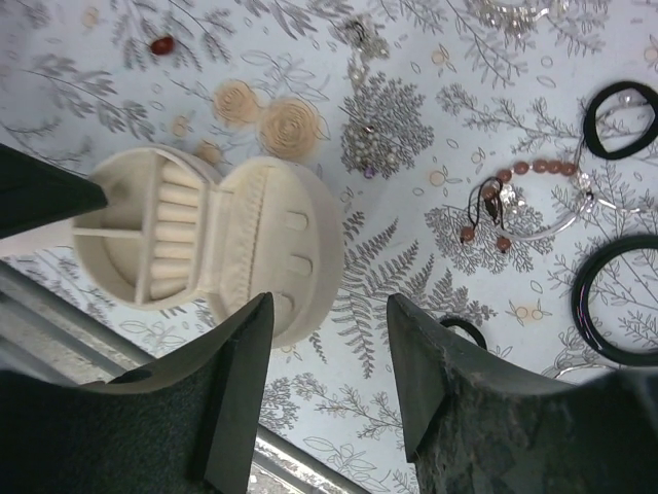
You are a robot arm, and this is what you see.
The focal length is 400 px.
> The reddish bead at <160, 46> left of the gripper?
yep
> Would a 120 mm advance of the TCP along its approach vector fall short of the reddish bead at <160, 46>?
yep
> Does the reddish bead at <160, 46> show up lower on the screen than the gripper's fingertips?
Nope.
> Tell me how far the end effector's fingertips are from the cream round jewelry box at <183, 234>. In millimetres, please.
Estimated at 122 mm.
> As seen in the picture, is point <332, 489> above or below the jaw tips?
Point <332, 489> appears below the jaw tips in the picture.
